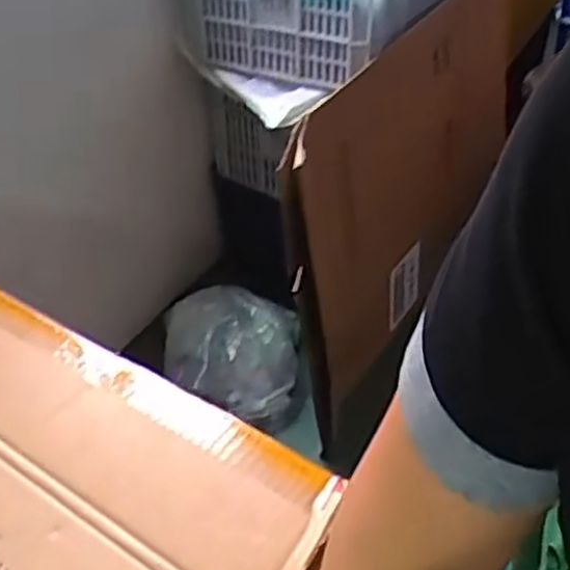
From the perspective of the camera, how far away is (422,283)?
1.738 meters

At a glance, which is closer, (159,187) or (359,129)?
(359,129)

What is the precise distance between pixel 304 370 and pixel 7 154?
0.748 meters

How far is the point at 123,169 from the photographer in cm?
169.8

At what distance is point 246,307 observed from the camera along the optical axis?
1672 millimetres

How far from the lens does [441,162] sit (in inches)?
66.34

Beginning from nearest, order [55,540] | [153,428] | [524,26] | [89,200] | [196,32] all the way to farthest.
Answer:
[55,540] < [153,428] < [196,32] < [89,200] < [524,26]

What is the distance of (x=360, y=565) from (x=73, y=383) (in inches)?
15.29

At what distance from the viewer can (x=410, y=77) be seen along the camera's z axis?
1461 millimetres

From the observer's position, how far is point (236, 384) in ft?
5.178

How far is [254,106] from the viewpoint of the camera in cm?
139.6

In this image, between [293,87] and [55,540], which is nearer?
[55,540]

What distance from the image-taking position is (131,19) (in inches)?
52.70

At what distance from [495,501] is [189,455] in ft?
1.123

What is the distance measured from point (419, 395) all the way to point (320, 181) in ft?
3.509

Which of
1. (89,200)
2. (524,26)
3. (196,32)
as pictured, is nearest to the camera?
(196,32)

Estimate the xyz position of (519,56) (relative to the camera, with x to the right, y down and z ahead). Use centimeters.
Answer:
(59.4, -57.8, 191.4)

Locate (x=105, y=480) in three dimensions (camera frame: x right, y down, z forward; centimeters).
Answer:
(-13.8, 14.9, 59.0)

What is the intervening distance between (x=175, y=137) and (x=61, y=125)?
376 millimetres

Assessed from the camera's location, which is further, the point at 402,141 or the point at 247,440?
the point at 402,141

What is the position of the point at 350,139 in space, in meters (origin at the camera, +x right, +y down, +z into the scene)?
(0.117, -0.260, 1.354)

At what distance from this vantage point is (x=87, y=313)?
2.003 m

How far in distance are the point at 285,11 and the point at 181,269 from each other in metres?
0.940
